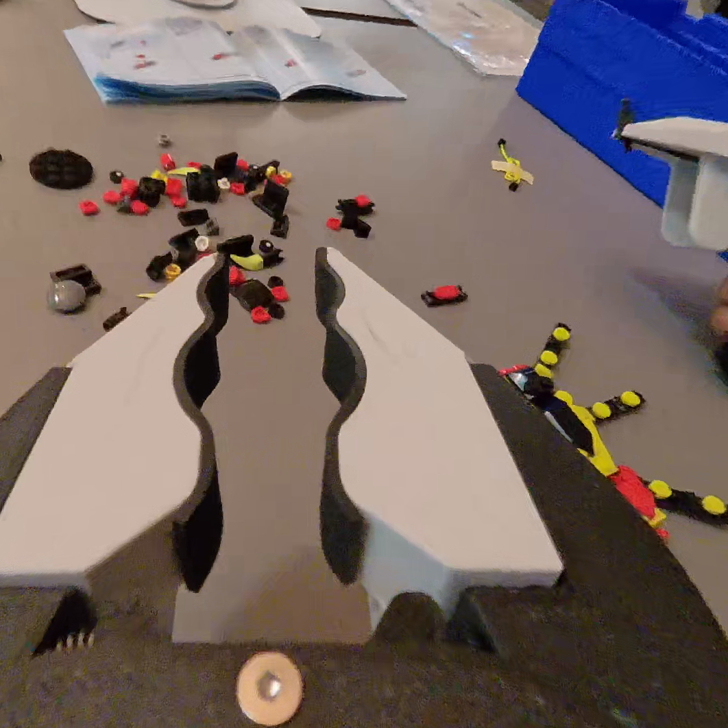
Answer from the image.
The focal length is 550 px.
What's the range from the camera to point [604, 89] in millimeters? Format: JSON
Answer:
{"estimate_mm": 502}
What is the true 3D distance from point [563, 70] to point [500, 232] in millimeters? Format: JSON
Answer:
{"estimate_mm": 248}
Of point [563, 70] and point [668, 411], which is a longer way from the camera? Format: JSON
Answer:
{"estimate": "point [563, 70]"}
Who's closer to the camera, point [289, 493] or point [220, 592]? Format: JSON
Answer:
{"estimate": "point [220, 592]"}
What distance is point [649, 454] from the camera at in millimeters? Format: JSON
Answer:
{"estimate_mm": 301}
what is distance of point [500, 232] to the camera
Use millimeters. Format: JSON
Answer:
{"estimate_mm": 386}
